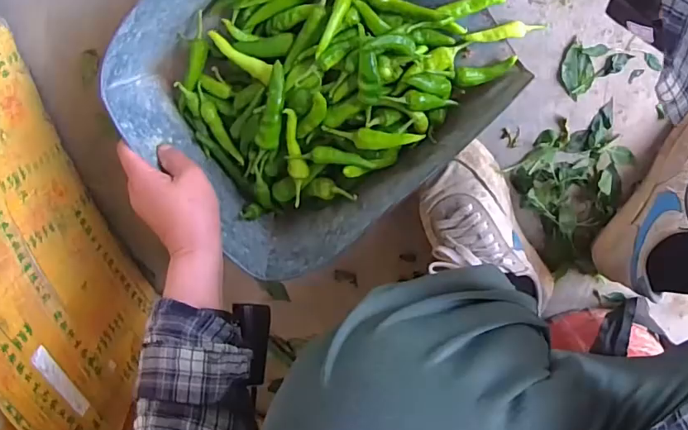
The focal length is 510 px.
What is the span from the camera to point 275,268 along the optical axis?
48.3 cm

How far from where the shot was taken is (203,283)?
0.391m

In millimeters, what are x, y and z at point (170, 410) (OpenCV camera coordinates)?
(-131, 136, 326)

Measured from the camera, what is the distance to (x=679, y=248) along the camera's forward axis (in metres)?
0.448

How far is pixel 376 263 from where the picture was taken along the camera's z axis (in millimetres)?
593

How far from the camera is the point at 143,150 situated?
0.423 m

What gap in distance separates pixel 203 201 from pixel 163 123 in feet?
0.391

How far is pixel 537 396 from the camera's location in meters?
0.196

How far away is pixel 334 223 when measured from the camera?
49.0 cm

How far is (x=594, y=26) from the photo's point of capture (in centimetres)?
42.7

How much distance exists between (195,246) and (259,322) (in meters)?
0.081

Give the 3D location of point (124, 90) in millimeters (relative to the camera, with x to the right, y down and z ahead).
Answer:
(-212, -102, 433)

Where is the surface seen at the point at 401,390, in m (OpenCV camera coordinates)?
(0.016, 0.060, 0.167)

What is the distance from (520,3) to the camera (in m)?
0.429
